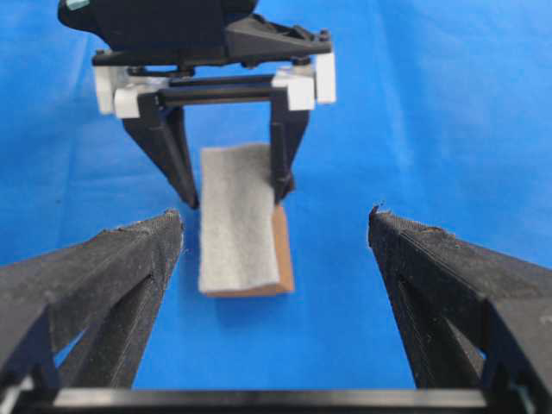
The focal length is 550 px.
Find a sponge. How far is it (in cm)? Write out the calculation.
Pixel: (246, 260)
Opposite edges: (201, 221), (285, 219)
Span in pixels = sqrt((285 - 201)**2 + (221 - 219)**2) = 84 px
Real span ~ 5.5 cm
Distance = focal length * real span / span in pixels = 550 * 5.5 / 84 = 36.0 cm
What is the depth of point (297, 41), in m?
0.287
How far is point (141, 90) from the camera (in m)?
0.306
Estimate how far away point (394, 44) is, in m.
0.471
